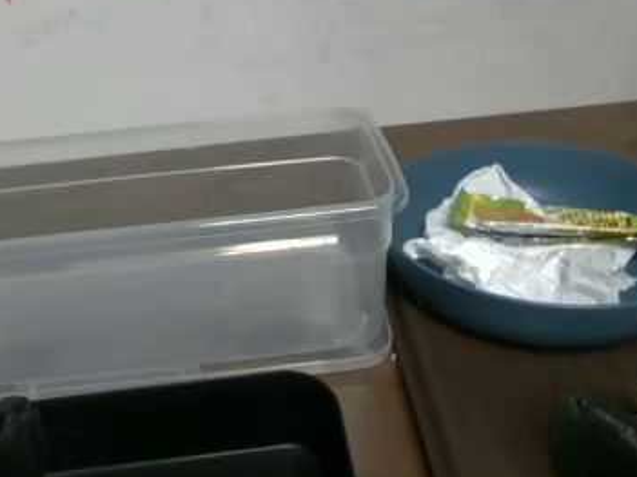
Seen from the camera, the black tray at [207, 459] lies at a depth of 28.9 cm.
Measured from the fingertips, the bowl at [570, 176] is 40.6 cm away.
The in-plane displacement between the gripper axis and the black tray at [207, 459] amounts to 4.1 cm to the left and 16.2 cm down.
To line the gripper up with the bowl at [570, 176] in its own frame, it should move 20.8 cm to the right and 9.3 cm down.
